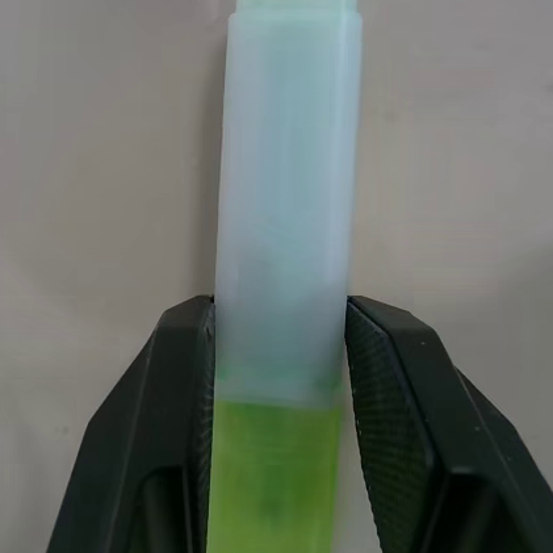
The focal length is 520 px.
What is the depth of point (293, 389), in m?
0.094
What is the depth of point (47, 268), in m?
0.117
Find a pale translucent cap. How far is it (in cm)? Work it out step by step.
Location: (284, 315)
Endpoints: (221, 187), (352, 194)
Size in the image = √((352 − 221)² + (194 − 187)²) = 131 px
Actual size ≈ 2.4 cm
Distance = focal length × actual size ÷ size in the image = 520 × 2.4 ÷ 131 = 9.5 cm
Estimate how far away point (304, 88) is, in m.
0.091
